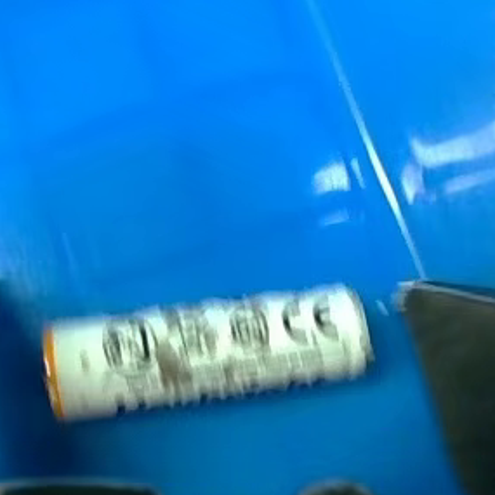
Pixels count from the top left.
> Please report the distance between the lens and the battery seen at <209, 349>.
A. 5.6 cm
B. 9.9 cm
B
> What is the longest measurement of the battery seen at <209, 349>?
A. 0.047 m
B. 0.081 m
A
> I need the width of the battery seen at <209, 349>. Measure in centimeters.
1.4 cm.
